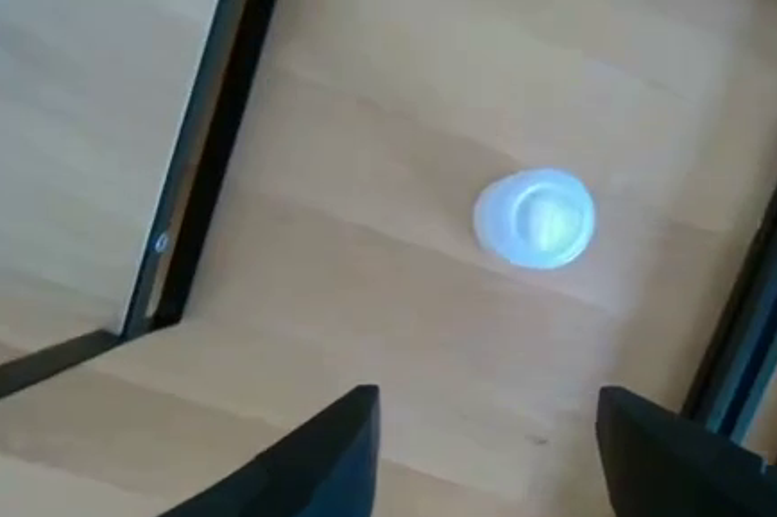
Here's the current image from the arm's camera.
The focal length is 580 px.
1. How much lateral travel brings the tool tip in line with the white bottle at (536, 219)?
0.8 inches right
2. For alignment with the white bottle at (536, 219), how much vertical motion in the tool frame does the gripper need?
0.7 inches up
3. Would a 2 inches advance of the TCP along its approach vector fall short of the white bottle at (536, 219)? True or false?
true
